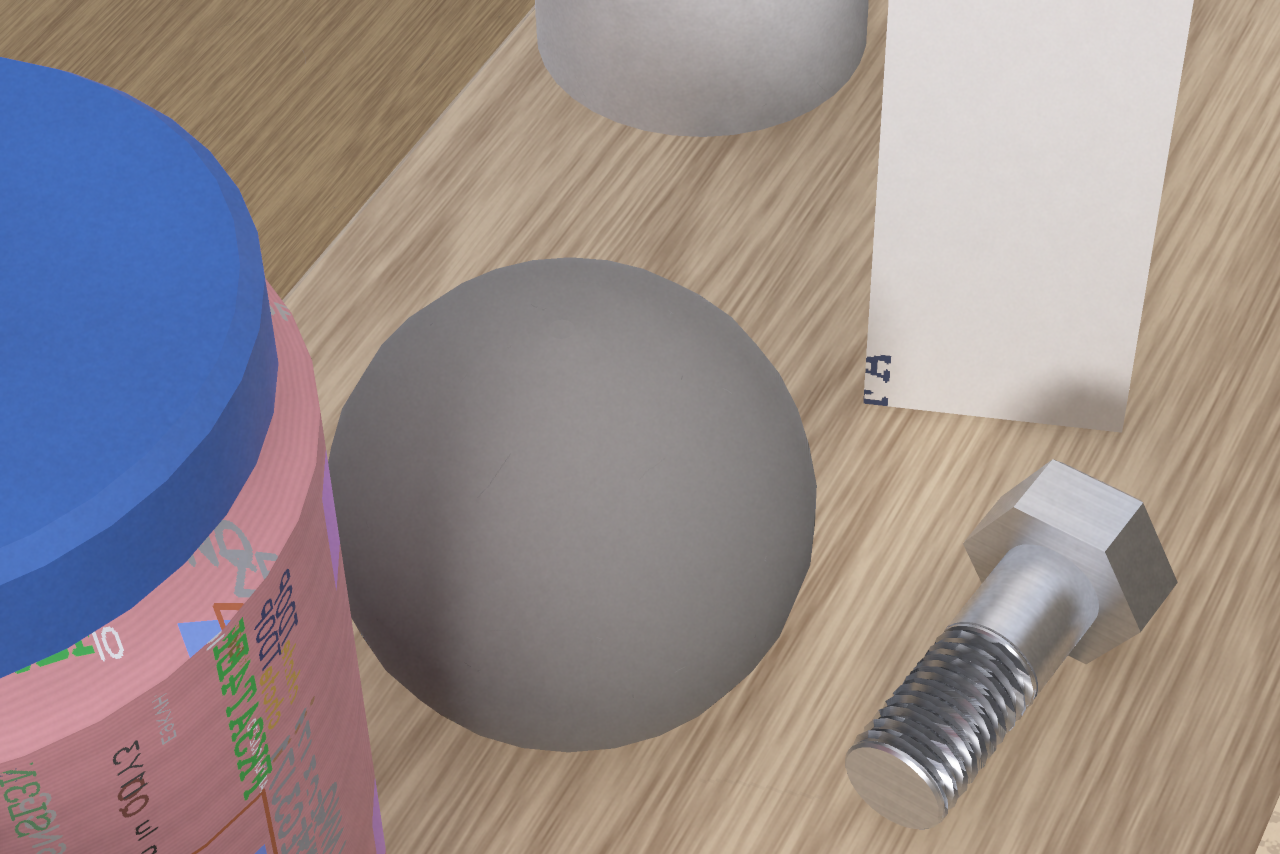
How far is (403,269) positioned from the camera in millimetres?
448

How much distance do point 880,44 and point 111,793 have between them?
0.279 metres

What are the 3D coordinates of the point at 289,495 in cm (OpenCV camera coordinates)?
(-3.3, 0.6, 25.2)

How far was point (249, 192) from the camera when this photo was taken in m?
1.562

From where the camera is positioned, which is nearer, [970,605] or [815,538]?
[970,605]

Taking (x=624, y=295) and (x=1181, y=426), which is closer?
(x=624, y=295)

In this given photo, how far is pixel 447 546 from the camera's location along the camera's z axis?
0.337 meters

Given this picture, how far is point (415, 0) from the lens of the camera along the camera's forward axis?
1.682 meters

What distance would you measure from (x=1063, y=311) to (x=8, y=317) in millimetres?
200

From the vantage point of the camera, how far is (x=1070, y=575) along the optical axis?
0.375m

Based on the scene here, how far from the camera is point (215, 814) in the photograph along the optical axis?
257 millimetres

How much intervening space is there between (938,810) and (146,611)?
0.147m

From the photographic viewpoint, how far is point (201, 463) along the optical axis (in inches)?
9.28

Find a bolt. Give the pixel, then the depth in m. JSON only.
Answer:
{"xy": [1012, 636], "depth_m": 0.367}

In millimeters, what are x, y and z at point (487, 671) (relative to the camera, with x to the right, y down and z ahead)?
(-19, 31, 343)

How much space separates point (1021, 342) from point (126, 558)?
206mm

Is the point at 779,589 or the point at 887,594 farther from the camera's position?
the point at 887,594

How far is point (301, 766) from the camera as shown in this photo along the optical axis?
0.881 feet
